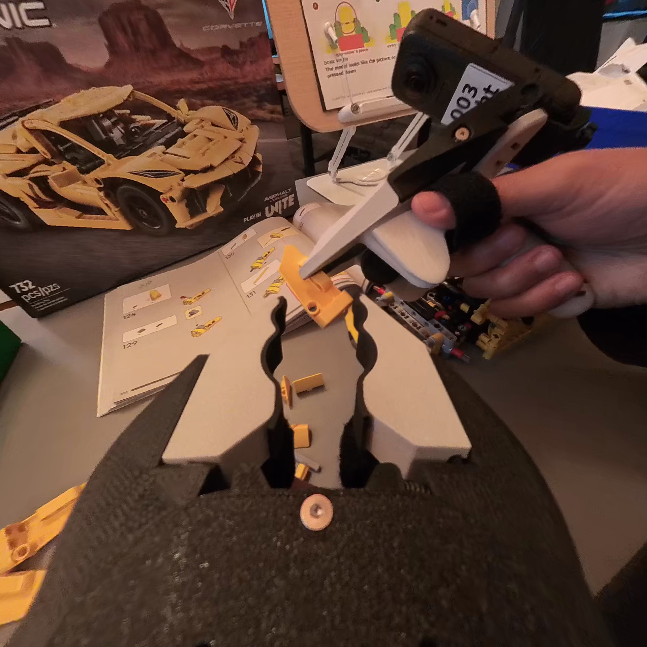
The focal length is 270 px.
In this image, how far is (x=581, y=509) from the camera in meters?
0.159

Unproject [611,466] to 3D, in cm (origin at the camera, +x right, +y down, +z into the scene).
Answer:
(18.3, 9.0, 17.2)

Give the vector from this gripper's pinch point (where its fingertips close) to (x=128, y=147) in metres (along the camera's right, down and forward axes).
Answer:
(-0.211, -0.177, 0.142)

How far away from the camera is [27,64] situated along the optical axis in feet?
0.764

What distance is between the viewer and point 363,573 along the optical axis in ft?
0.140

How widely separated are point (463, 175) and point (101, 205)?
368mm

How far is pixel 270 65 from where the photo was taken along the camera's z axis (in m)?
0.334

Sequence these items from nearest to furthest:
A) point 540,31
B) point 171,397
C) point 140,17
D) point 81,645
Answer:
1. point 81,645
2. point 171,397
3. point 140,17
4. point 540,31

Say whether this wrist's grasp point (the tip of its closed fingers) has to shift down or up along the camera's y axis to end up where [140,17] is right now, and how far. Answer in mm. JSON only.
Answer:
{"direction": "up", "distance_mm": 274}

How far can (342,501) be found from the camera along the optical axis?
0.169ft

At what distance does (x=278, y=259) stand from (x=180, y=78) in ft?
0.707

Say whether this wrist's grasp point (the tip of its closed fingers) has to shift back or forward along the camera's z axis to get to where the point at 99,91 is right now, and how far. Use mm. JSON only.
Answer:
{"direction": "forward", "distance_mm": 111}

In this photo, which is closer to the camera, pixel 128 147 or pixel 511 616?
pixel 511 616

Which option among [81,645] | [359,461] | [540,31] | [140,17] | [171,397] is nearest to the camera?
[81,645]

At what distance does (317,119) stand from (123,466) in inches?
16.92

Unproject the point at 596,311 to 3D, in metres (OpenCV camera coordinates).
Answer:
(0.176, -0.008, 0.175)

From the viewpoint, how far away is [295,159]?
1.973m

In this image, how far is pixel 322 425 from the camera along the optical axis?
0.680 ft

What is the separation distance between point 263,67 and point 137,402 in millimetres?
401

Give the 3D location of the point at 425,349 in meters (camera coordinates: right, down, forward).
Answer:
(0.036, 0.009, 0.096)

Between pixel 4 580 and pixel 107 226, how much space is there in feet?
1.034

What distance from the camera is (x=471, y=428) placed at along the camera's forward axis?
0.069 meters

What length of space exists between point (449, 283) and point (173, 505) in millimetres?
246

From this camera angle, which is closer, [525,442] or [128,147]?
[525,442]

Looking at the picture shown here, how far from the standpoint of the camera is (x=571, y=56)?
1.052 m

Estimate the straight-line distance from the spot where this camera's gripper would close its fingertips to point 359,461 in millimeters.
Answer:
117

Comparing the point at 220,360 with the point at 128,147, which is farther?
the point at 128,147
